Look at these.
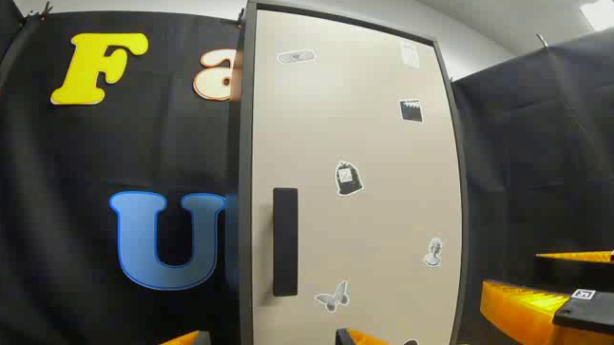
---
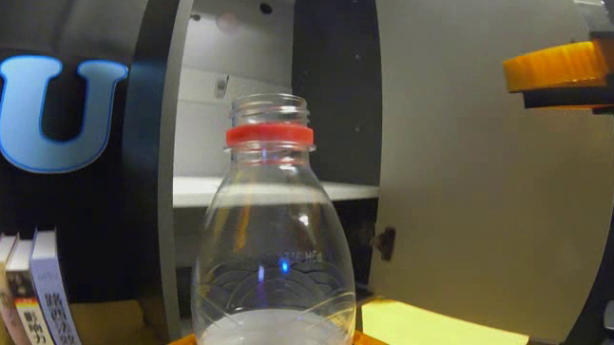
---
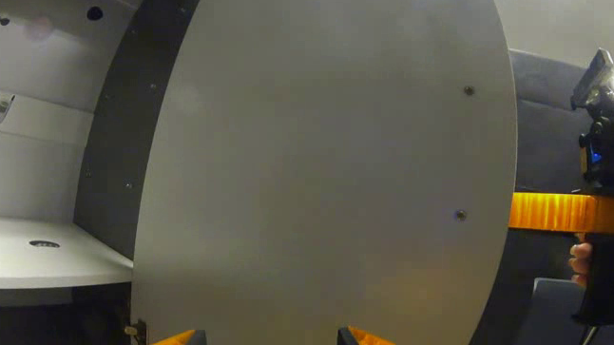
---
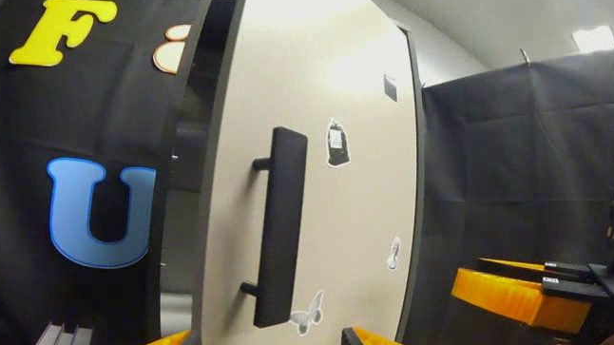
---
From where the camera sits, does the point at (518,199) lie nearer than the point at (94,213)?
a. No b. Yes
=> a
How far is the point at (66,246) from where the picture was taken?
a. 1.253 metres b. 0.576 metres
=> b
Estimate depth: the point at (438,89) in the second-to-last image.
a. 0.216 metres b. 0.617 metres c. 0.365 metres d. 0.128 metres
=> a
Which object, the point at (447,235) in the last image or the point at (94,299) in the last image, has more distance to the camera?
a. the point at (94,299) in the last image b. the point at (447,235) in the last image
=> b
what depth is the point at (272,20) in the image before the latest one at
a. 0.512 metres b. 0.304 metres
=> b
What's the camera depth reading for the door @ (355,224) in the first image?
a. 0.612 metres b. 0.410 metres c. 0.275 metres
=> b
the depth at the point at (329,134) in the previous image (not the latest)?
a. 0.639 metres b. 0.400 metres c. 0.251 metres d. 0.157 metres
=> c
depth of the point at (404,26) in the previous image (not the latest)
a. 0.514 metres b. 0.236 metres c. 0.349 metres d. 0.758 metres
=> b
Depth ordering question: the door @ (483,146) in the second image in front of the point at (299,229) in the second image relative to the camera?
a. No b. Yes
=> a
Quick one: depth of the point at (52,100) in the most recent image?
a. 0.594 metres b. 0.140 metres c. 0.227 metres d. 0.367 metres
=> a
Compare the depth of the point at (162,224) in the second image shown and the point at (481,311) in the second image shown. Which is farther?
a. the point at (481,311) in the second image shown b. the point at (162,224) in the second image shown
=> a
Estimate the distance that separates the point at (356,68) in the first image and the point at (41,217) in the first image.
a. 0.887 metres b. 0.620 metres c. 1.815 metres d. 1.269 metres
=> a
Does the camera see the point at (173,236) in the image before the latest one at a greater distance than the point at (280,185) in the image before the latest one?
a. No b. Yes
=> b
